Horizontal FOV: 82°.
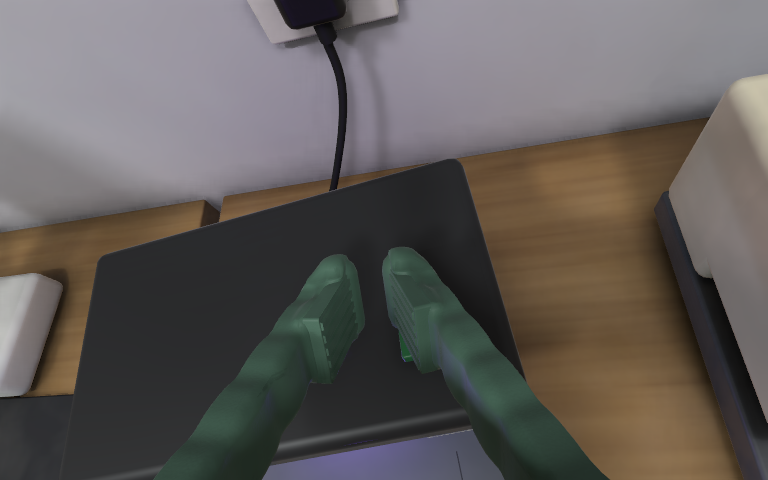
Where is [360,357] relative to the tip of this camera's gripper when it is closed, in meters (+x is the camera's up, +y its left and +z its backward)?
(-0.039, 0.008, -0.043)

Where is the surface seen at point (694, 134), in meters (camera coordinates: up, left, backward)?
(0.085, -0.249, -0.355)

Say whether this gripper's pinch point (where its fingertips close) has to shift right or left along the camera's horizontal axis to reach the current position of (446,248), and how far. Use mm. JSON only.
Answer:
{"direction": "right", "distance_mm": 37}

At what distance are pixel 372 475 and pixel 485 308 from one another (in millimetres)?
155

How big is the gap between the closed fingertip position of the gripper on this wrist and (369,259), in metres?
0.067

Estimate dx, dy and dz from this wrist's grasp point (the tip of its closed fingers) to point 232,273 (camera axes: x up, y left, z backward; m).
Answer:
(-0.001, 0.085, -0.085)

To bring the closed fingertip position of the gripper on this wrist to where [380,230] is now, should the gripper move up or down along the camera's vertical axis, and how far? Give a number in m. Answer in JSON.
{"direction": "up", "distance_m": 0.024}

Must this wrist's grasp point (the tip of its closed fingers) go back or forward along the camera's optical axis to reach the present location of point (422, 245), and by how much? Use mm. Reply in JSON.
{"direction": "forward", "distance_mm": 62}

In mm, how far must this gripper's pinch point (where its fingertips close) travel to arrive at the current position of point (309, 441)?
88

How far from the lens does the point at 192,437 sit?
9.9cm

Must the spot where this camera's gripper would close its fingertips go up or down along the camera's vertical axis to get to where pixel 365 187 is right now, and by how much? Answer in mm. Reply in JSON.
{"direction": "up", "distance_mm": 50}

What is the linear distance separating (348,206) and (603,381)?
0.674 feet

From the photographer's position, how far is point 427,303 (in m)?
0.135

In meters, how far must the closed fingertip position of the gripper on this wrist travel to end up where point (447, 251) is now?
0.069

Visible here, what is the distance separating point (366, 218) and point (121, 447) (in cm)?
17.6

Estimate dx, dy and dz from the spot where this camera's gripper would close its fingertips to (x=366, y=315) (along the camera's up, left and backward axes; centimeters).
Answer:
(-2.0, 0.5, -5.2)

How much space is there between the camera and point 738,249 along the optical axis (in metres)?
0.227

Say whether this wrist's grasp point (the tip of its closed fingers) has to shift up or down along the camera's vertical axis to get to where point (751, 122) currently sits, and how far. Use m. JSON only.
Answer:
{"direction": "up", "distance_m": 0.074}

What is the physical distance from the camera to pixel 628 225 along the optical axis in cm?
33.6

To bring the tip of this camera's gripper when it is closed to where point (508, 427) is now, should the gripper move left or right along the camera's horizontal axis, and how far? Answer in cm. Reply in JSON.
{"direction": "right", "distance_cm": 3.0}
